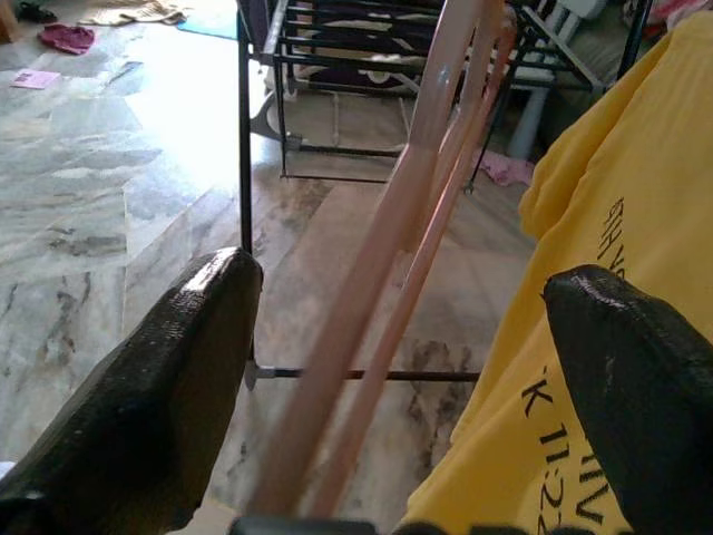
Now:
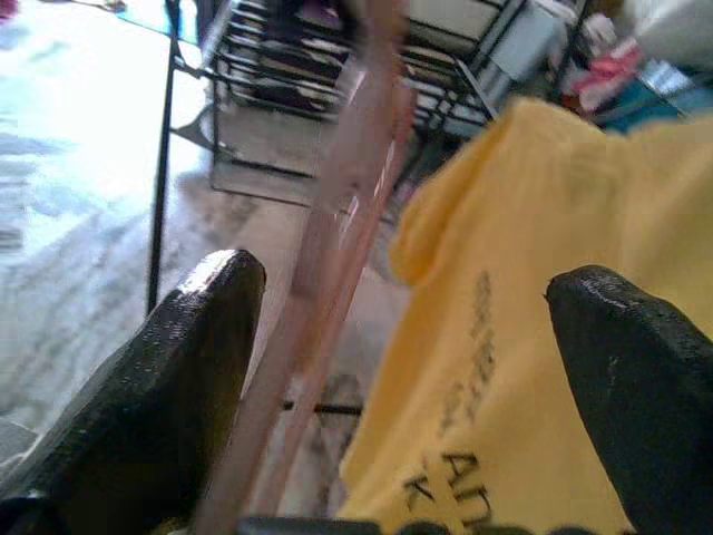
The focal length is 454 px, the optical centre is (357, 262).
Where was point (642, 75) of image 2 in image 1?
out of view
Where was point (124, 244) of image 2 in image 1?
[212, 238]
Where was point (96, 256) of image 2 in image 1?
[190, 251]
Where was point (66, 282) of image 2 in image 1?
[168, 276]
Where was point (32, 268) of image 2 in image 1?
[138, 267]
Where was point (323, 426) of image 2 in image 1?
[418, 393]
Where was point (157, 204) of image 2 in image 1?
[243, 196]
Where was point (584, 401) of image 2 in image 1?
on the gripper
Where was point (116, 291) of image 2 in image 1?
hidden
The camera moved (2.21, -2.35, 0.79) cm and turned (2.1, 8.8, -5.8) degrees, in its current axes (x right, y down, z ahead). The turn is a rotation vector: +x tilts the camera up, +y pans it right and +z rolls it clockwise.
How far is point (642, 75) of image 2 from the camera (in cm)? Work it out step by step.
Match in image 1: out of view, so can't triangulate
Depth ~ 104.8 cm
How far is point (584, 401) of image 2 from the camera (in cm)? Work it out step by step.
Match in image 1: it moves with the camera, so can't triangulate
Depth ~ 8.9 cm
